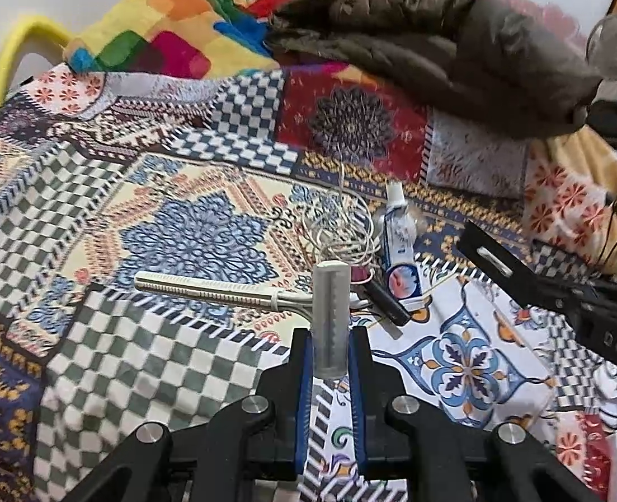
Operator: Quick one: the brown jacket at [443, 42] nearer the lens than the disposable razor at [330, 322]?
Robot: No
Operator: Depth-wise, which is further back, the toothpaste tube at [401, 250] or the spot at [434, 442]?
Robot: The toothpaste tube at [401, 250]
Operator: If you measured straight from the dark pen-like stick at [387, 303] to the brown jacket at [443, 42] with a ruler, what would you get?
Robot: ~35.8 cm
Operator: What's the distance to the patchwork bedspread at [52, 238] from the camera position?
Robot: ~25.1 cm
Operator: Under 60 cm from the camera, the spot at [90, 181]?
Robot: Yes
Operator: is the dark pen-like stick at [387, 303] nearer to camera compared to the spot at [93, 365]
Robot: No
